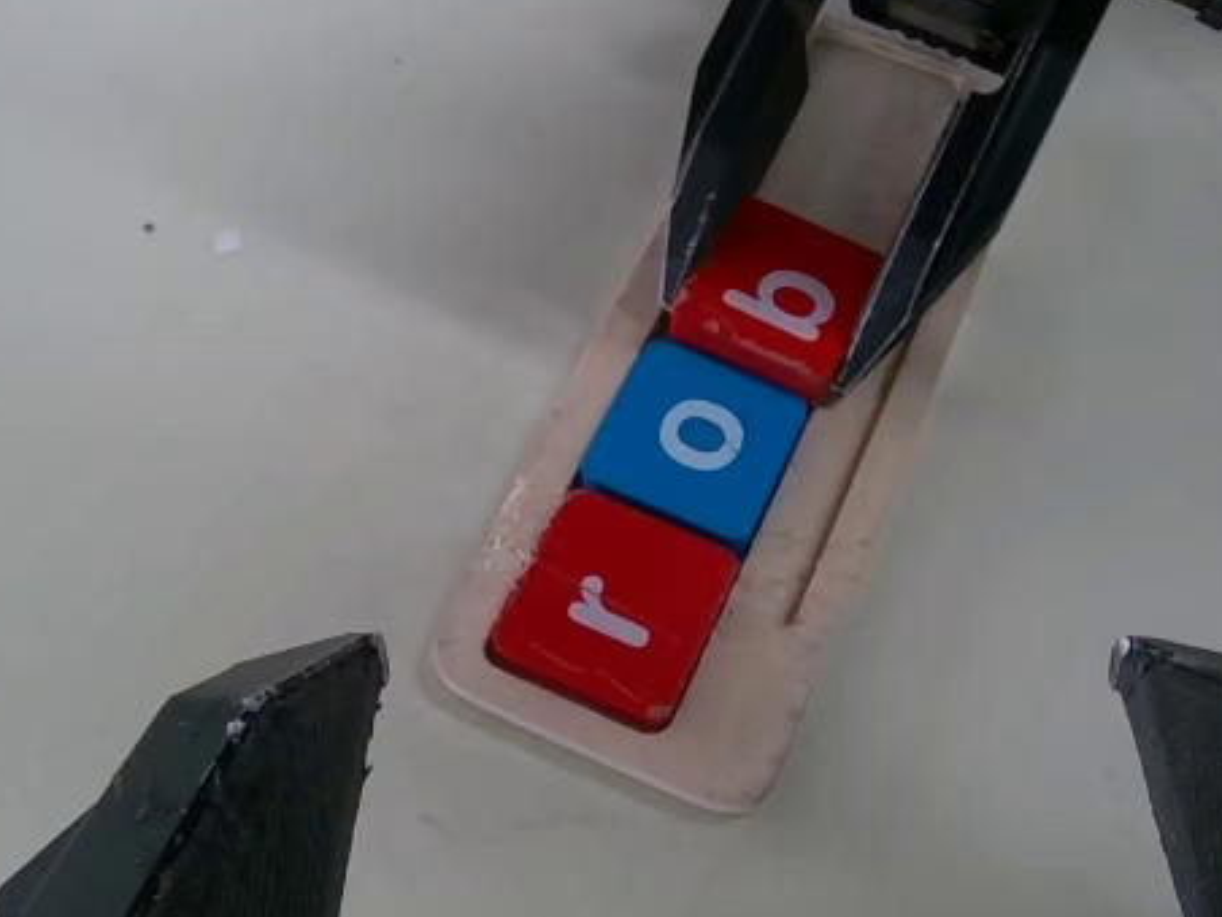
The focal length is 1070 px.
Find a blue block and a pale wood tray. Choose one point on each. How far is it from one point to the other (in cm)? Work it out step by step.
Blue block: pixel (693, 444), depth: about 18.1 cm
Pale wood tray: pixel (855, 152), depth: about 21.3 cm
Gap in the image plane: about 7.2 cm
Depth gap = 21.3 - 18.1 = 3.2 cm
Total distance = sqrt(gap in the image plane^2 + depth gap^2) = sqrt(7.2^2 + 3.2^2) = 7.9 cm
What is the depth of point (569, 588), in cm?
17.1
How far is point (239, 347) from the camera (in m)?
0.196
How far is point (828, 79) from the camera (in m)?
0.219
